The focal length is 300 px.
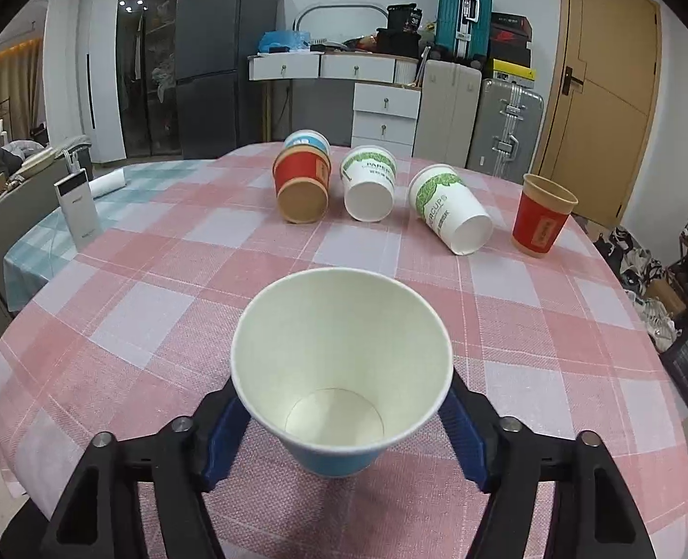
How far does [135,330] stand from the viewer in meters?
0.186

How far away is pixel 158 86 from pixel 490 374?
2899 millimetres

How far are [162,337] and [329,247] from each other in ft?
0.562

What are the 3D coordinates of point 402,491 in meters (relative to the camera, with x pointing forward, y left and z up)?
(0.119, -0.029, -0.105)

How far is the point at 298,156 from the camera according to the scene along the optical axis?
0.319 metres

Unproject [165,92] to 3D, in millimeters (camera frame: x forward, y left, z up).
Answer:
(1821, 1496, 1597)

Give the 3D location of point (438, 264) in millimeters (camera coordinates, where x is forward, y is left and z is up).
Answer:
(273, -89, 14)

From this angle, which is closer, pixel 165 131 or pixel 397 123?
pixel 397 123

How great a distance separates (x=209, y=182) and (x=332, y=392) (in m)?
0.398

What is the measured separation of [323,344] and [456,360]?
104 millimetres

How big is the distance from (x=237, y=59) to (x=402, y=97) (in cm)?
108.5

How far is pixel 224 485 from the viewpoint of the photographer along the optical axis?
11.5cm

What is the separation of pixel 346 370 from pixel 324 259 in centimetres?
14.2

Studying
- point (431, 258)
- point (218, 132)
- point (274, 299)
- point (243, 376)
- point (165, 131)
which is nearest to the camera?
point (243, 376)

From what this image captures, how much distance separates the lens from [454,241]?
27.4 centimetres

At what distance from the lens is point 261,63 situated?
1.424 metres

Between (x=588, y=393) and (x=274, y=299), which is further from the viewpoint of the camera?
(x=588, y=393)

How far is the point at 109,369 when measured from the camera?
15.7 cm

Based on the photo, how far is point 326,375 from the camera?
14.5 cm

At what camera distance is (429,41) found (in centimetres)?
127.4

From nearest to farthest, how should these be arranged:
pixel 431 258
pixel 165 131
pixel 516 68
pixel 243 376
pixel 243 376, pixel 431 258, pixel 516 68, pixel 165 131

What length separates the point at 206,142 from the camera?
1869 mm

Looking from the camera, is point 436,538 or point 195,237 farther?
point 195,237
